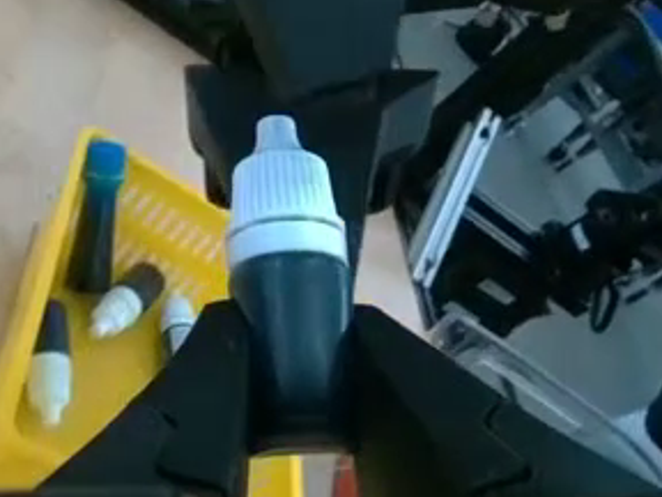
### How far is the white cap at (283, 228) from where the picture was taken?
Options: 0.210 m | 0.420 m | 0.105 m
0.105 m

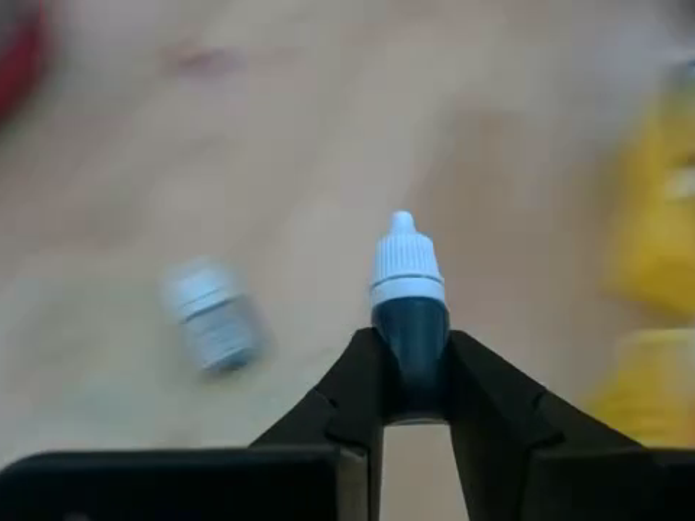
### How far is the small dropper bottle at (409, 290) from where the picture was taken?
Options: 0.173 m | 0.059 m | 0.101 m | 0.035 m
0.101 m

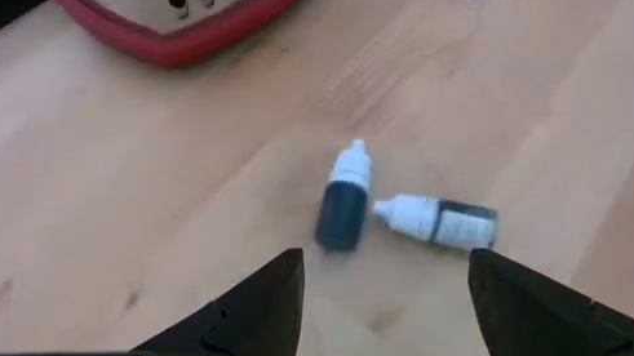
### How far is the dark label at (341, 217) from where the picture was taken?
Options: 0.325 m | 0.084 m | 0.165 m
0.165 m

